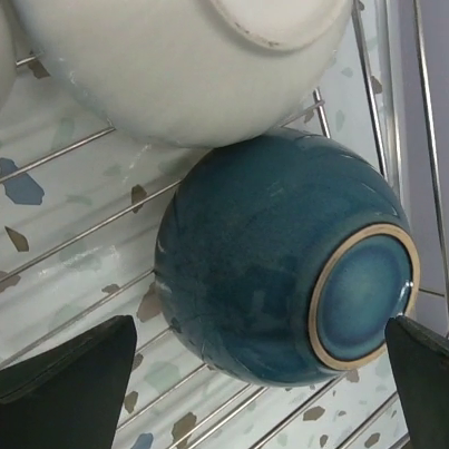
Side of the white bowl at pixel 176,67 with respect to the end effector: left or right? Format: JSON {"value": "left"}
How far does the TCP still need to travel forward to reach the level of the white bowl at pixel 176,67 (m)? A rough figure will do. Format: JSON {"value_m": 0.04}
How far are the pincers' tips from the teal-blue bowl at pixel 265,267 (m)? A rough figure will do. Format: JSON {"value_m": 0.02}
